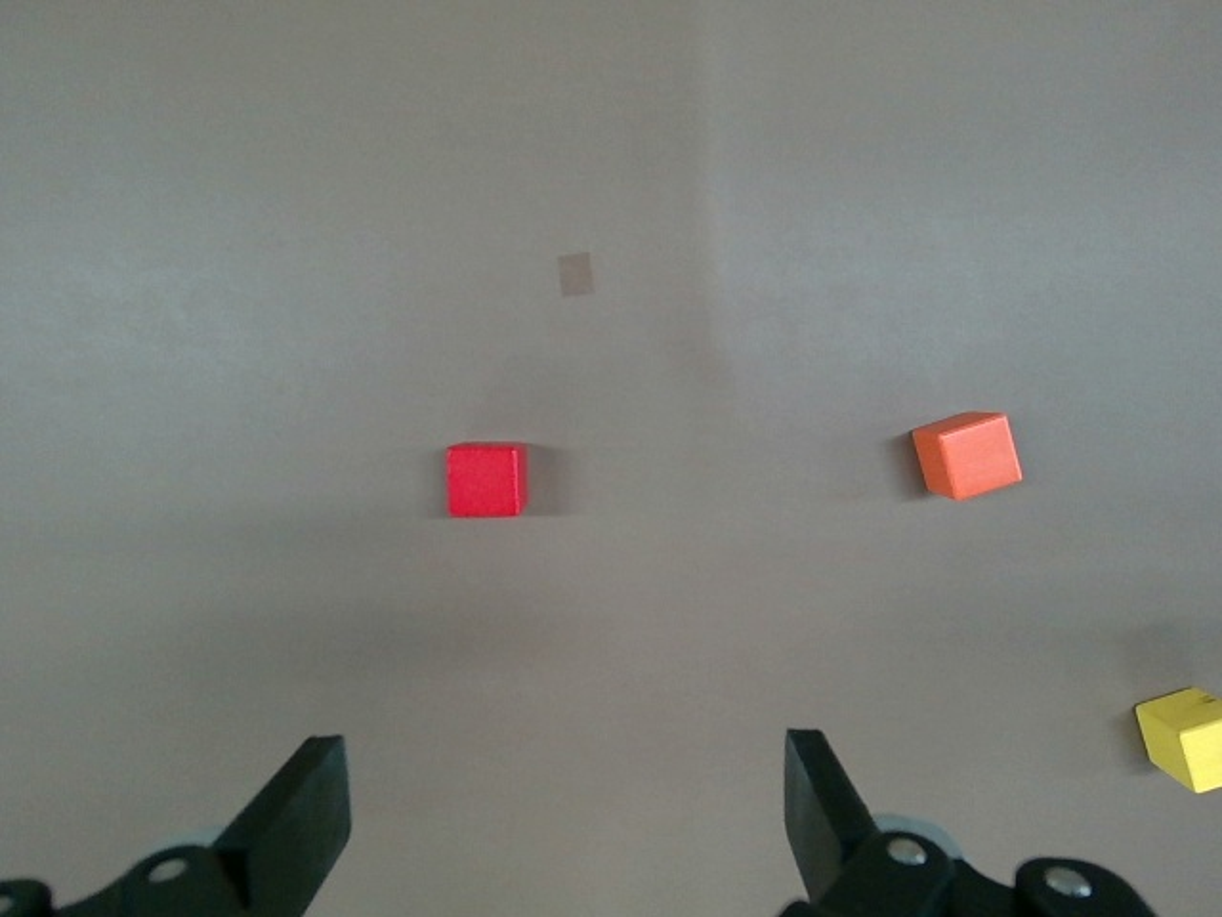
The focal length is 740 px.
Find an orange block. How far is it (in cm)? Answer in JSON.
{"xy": [965, 453], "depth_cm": 50.5}
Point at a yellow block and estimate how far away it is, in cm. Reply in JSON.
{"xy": [1184, 740], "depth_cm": 52.8}
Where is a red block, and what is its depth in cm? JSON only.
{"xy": [485, 478], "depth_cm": 50.5}
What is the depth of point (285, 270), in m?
0.538
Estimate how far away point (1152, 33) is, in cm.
52.3
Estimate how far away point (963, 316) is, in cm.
54.2
